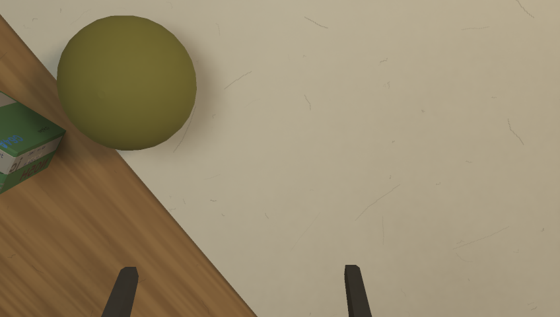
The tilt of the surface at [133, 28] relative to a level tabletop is 63 deg.
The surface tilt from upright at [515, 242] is 90 deg.
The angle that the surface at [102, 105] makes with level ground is 9 deg.
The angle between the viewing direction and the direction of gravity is 17 deg.
